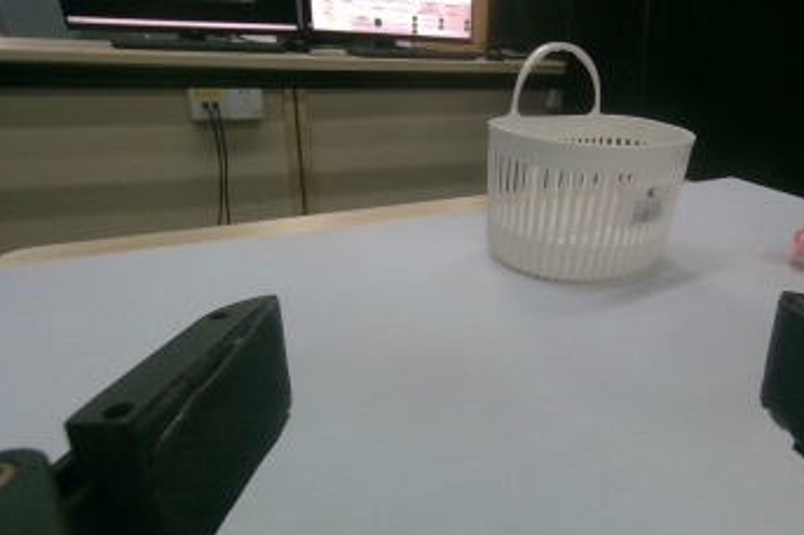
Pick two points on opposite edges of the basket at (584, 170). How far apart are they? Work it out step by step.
Actual span ≈ 13.8 cm
Edges: (489, 141), (676, 196)
Apparent span = sqrt((676 - 489)^2 + (196 - 141)^2) = 195 px
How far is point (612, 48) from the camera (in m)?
1.516
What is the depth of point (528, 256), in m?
0.365
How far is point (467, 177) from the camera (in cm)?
176.1
